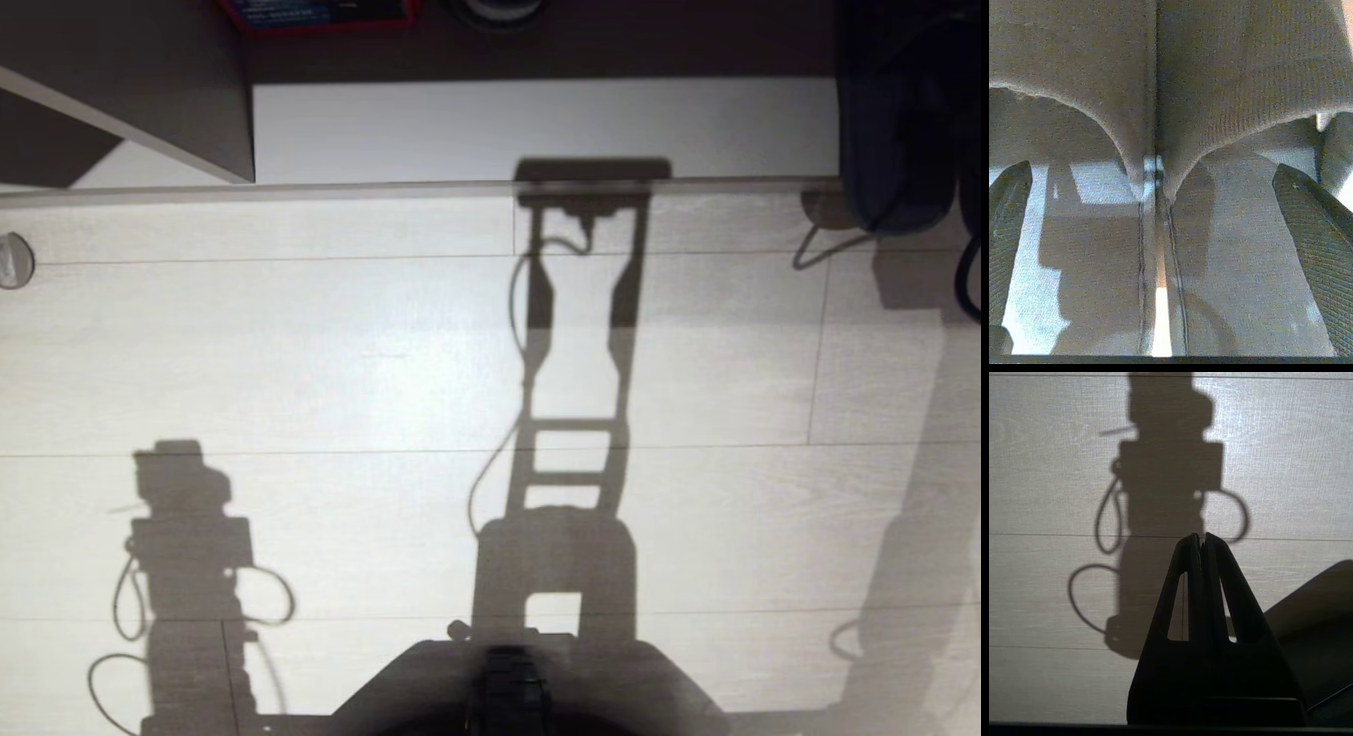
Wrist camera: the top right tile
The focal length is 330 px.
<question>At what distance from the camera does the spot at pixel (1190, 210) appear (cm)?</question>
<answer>17.2 centimetres.</answer>
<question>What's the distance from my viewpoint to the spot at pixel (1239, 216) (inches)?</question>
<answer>6.8 inches.</answer>
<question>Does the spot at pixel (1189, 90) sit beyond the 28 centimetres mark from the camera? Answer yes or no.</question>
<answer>No.</answer>
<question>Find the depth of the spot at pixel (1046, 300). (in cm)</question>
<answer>15.2 centimetres.</answer>
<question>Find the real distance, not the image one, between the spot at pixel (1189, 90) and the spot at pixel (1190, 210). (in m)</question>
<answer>0.061 metres.</answer>
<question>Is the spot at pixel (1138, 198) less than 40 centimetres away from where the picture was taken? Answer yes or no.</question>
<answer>Yes.</answer>
